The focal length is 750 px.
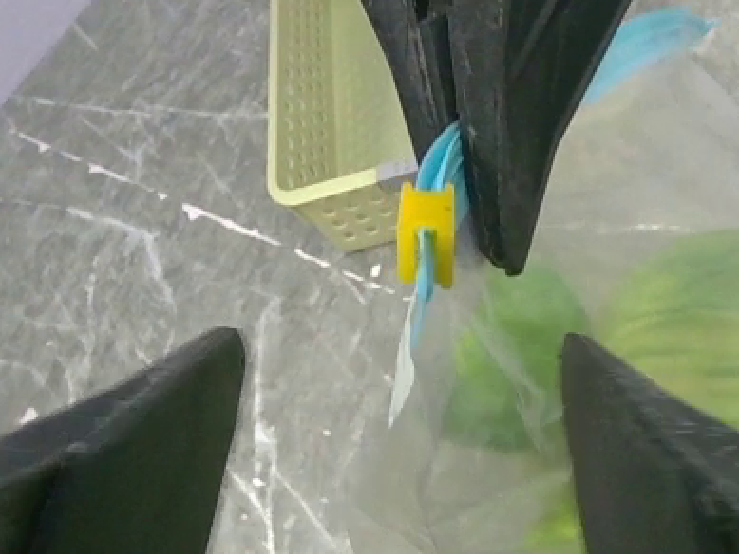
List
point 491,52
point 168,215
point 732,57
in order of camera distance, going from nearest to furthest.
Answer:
point 491,52 < point 732,57 < point 168,215

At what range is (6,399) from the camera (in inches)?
21.28

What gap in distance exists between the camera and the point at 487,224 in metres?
0.14

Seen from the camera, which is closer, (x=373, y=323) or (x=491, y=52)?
(x=491, y=52)

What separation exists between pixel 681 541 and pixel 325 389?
36.9 cm

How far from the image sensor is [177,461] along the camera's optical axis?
11.6 cm

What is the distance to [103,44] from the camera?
0.70 m

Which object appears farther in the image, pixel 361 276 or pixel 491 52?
pixel 361 276

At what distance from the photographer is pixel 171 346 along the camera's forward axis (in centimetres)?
50.8

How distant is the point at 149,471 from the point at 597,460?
7.1cm

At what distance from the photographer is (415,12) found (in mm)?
127

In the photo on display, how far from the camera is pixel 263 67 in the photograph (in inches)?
23.86

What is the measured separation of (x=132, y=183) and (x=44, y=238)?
8.2cm

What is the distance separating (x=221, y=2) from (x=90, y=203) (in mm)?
216

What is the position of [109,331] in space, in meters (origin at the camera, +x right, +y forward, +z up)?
(-0.180, 0.535, -0.038)

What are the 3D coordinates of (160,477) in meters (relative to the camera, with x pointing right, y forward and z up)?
(-0.030, 0.110, -0.029)

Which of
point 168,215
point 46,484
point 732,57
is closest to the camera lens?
point 46,484

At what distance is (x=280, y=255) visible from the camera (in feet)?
1.67

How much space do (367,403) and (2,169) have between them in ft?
1.40

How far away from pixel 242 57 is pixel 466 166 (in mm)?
525

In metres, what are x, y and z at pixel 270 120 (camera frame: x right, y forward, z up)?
(-0.058, 0.449, 0.094)

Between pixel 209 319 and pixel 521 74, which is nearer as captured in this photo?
pixel 521 74

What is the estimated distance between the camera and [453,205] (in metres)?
0.13
